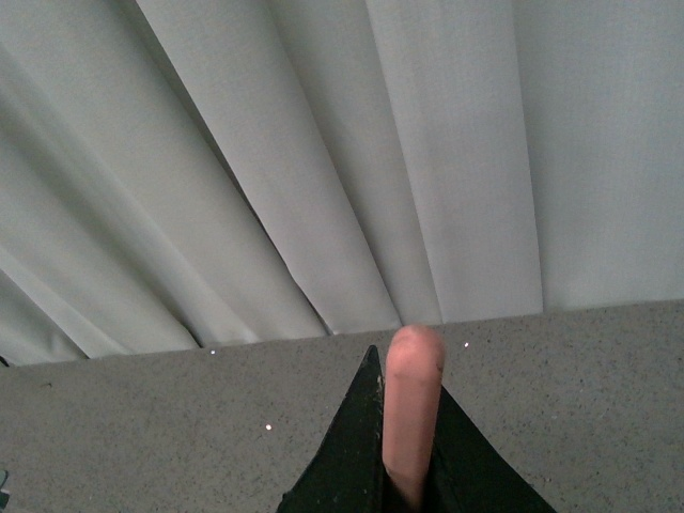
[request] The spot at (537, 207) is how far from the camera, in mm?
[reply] Its depth is about 358mm.
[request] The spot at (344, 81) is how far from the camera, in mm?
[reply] Its depth is about 300mm.
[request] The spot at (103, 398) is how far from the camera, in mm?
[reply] Its depth is about 547mm.
